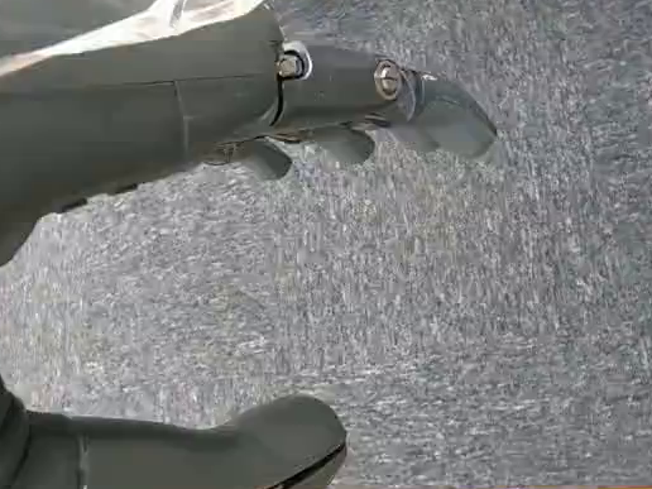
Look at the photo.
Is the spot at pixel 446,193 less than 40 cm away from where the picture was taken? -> No.
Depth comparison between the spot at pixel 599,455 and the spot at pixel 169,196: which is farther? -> Looks like the spot at pixel 169,196.
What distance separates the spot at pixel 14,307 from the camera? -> It's about 93.1 cm away.
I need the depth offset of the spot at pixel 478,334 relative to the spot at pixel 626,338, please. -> 6.7 cm farther.
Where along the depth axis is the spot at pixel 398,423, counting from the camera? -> The spot at pixel 398,423 sits about 51.8 cm away.
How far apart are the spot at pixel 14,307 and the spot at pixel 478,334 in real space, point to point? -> Estimated: 79.5 cm.
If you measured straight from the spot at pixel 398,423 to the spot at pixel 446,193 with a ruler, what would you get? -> Approximately 23.3 cm.
